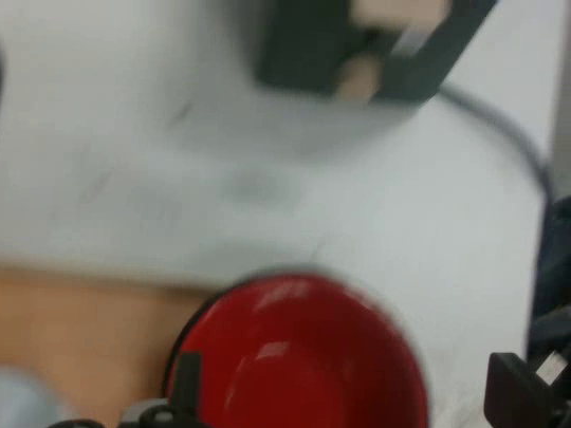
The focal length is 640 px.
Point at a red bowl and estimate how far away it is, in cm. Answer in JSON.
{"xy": [309, 372], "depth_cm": 42.2}
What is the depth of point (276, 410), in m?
0.42
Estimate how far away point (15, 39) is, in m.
0.50
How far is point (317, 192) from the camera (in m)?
0.48
